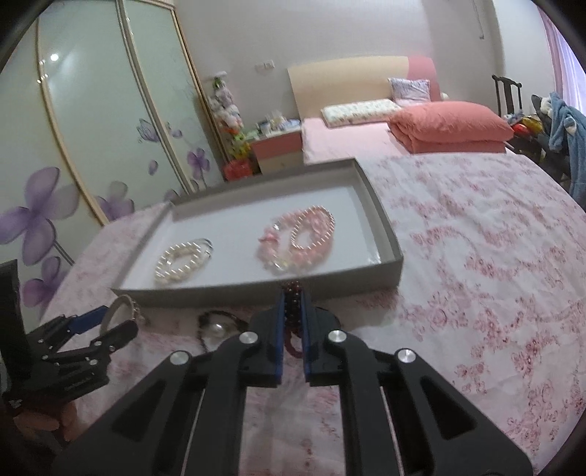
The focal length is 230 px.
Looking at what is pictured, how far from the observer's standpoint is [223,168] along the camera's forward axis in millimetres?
2199

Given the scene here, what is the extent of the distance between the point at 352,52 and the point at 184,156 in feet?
5.848

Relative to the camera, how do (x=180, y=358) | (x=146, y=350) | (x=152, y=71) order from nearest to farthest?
1. (x=180, y=358)
2. (x=146, y=350)
3. (x=152, y=71)

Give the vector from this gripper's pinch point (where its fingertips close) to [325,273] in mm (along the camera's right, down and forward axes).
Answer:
(23, -12, 30)

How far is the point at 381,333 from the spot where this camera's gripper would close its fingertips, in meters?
0.075

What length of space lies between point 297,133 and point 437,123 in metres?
1.196

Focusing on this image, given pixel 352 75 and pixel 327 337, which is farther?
pixel 352 75

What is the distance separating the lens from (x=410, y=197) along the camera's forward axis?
0.258 m

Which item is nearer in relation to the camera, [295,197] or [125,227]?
[295,197]

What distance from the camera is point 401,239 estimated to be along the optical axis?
21.1cm

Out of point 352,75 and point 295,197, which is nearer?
point 295,197

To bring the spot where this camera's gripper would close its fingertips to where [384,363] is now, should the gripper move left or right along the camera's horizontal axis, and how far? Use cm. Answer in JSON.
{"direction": "right", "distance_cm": 3.2}

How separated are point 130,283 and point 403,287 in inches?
12.90

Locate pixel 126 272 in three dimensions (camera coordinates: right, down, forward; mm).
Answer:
(-229, 46, 248)

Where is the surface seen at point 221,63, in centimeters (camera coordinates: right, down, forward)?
(-68.4, -170.1, 161.2)

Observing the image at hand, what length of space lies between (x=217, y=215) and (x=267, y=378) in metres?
0.309

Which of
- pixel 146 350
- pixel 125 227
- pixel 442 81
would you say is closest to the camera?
pixel 146 350

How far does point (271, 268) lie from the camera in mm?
225

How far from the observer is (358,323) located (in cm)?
15.9

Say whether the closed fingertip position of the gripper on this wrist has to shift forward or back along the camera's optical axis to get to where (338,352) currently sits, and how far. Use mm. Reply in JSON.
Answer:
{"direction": "back", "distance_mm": 57}

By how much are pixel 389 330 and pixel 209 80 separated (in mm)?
2347

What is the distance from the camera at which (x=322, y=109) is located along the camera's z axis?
1.831 meters

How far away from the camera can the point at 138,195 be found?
1.086 metres

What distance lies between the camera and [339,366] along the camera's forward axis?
6.8 centimetres

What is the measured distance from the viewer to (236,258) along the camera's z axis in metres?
0.251

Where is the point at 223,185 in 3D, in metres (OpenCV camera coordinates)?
(-0.110, -0.087, 0.346)

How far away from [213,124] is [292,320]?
92.54 inches
